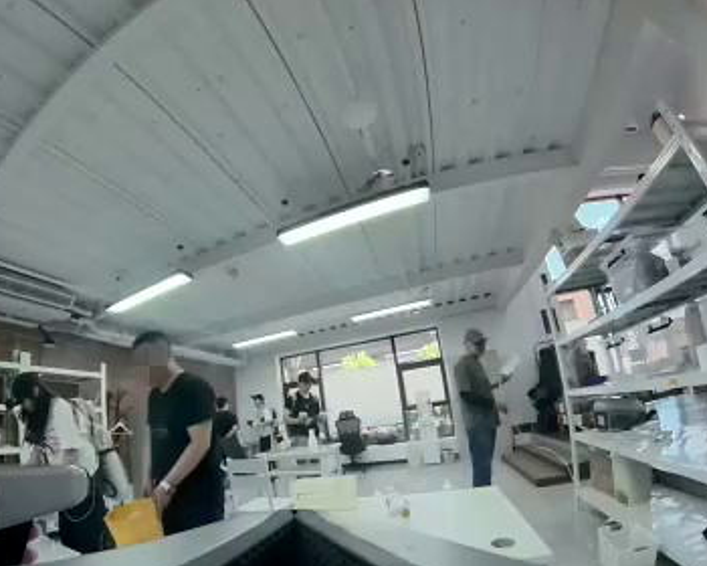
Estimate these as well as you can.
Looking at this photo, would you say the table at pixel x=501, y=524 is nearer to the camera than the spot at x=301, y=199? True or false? True
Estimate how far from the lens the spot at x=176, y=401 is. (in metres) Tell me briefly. The spot at x=176, y=401 appears at a camera distance of 1.137 metres.
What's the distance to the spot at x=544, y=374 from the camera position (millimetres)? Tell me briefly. The spot at x=544, y=374 lies at roughly 4838 millimetres from the camera.
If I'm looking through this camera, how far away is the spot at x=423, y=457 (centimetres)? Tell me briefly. From the viewpoint of this photo, the spot at x=423, y=457 is 473.0 centimetres away.
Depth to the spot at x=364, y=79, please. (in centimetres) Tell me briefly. The spot at x=364, y=79 has a depth from the camera of 176.8 centimetres.
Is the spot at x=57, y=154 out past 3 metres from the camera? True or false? False
